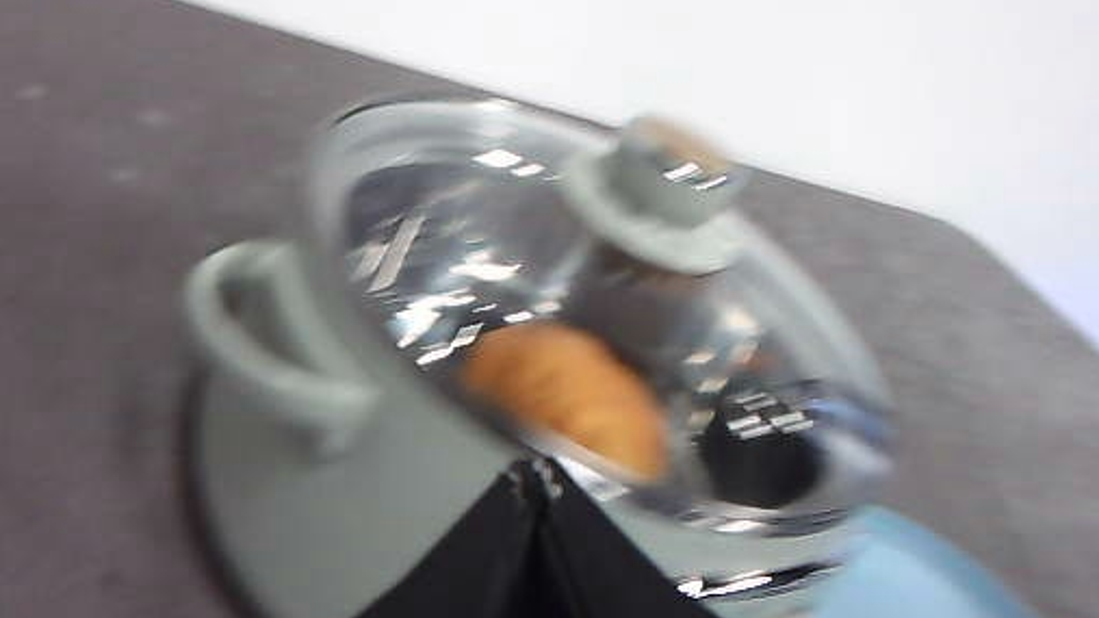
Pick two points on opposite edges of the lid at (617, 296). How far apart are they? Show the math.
True span ≈ 23.6 cm
Edge pixels: (343, 119), (884, 469)
Span in pixels = √((884 - 343)² + (469 - 119)²) = 644 px
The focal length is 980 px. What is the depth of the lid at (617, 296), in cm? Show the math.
Distance = focal length × true span / span in pixels = 980 × 23.6 / 644 = 35.9 cm
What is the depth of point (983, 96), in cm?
108.5
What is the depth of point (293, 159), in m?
0.62
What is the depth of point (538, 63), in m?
0.89
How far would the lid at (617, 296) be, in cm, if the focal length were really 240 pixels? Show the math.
Distance = focal length × true span / span in pixels = 240 × 23.6 / 644 = 8.8 cm
